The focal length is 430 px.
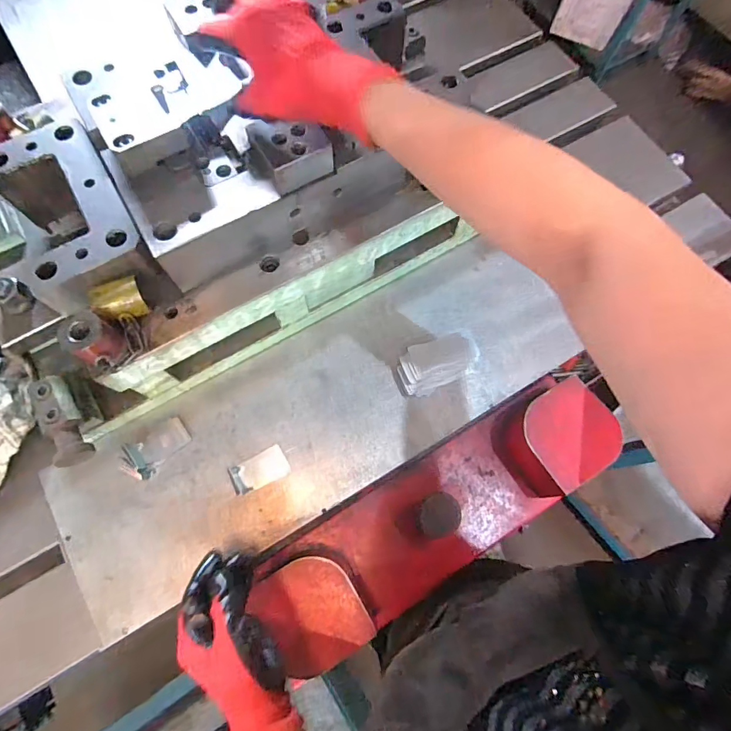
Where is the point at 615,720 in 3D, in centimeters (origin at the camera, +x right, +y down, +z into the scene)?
(10.7, 15.2, 18.2)

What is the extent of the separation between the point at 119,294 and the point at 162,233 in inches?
2.88

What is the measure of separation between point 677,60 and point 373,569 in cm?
278.2

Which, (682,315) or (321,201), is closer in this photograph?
(682,315)

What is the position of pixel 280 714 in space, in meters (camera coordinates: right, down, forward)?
(-0.073, 0.297, 0.363)

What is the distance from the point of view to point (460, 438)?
652mm

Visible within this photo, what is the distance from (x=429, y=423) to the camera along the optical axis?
0.553 meters

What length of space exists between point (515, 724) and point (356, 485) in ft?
1.057

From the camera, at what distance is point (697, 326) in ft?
0.714

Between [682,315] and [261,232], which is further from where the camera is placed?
[261,232]

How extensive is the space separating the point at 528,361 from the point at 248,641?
44.7 centimetres

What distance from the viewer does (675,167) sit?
696 millimetres

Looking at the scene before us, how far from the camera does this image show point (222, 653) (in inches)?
14.24

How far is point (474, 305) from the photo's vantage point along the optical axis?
596mm

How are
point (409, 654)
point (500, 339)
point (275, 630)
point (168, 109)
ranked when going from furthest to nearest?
point (500, 339), point (275, 630), point (168, 109), point (409, 654)

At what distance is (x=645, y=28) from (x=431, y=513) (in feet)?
8.577

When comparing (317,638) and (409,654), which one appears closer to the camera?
(409,654)

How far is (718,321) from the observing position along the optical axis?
0.696 feet

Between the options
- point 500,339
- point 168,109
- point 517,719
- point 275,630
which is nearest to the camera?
point 517,719

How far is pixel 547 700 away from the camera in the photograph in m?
0.215

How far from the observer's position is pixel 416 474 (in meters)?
0.636

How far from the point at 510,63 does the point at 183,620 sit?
93.5 cm

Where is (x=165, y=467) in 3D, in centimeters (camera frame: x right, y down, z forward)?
(-24.4, 12.4, 51.8)
